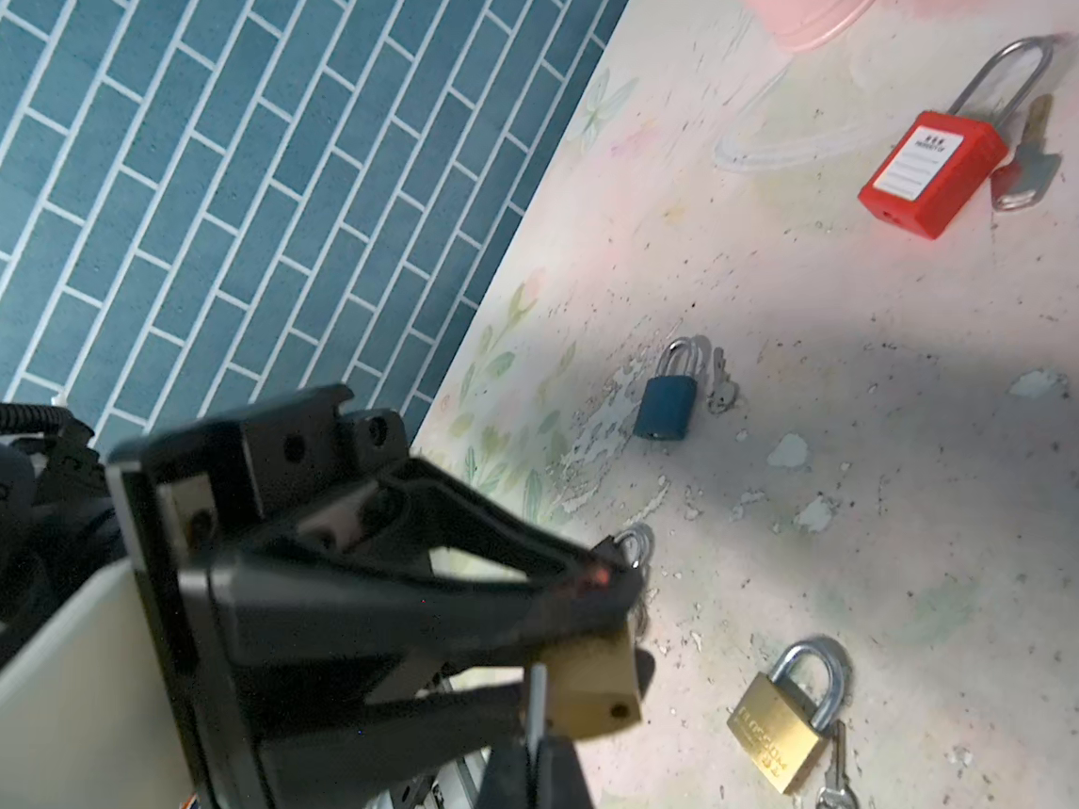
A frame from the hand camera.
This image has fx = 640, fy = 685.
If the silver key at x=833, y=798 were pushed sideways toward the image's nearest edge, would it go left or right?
right

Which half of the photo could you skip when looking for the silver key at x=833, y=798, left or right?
left

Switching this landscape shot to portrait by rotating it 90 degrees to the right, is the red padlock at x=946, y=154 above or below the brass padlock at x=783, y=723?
below

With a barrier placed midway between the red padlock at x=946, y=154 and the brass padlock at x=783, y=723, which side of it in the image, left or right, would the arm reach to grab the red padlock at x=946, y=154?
right

